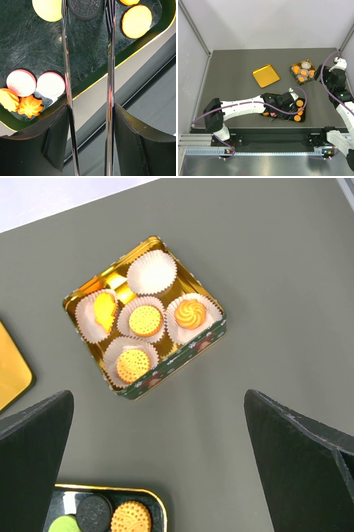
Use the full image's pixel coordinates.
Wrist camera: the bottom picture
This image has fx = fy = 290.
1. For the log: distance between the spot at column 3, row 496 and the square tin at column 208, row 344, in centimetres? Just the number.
32.2
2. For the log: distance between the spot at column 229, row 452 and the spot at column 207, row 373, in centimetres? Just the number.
10.3
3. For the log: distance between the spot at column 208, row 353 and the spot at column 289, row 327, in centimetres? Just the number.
11.1
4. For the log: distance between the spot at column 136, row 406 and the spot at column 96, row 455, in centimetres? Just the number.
8.2
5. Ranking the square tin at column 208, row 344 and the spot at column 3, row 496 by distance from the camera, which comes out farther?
square tin at column 208, row 344
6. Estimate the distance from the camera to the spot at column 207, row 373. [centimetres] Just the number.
38.6
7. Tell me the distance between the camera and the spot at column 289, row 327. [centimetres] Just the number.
38.5
